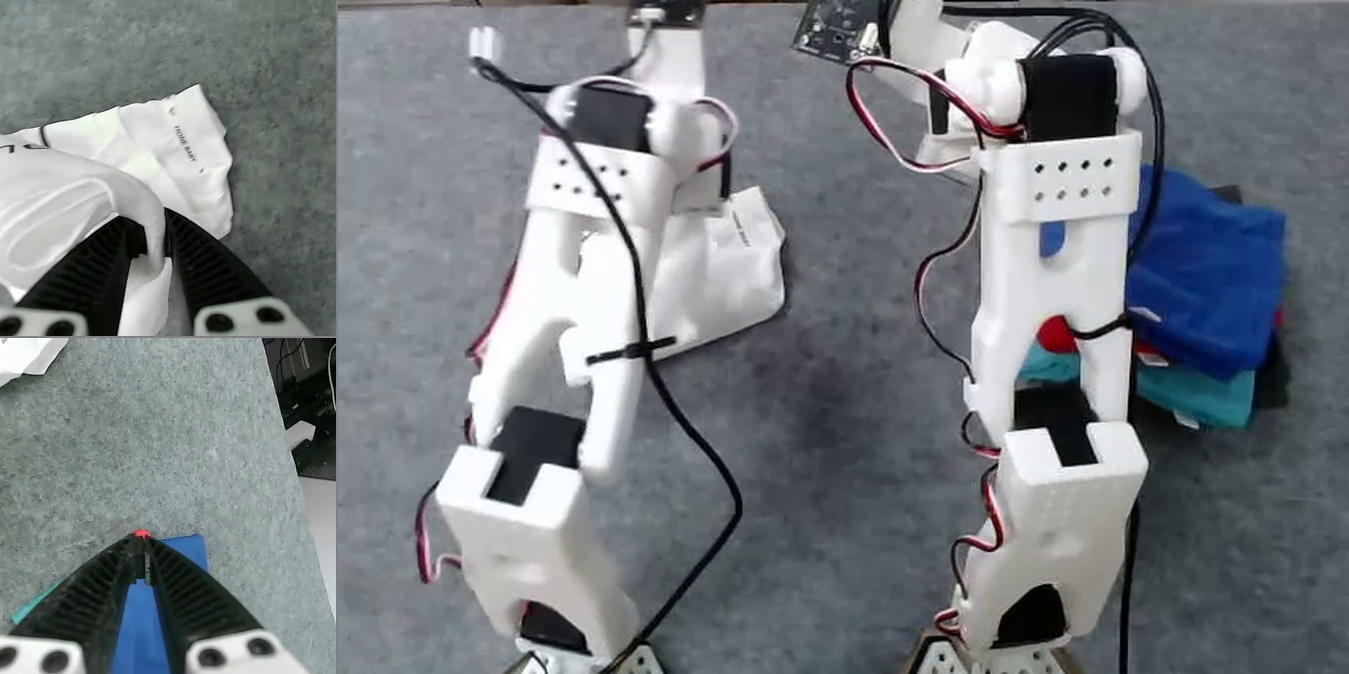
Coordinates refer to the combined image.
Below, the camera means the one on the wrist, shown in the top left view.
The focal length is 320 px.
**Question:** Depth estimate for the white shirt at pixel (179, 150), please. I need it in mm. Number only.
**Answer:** 224

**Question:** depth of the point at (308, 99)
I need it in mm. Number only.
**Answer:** 234

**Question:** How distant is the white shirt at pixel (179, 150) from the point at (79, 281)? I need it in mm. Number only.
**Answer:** 146

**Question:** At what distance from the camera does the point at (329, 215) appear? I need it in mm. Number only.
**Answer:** 238

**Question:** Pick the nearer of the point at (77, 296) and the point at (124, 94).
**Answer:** point at (77, 296)

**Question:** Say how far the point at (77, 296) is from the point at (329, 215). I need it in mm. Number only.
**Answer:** 210

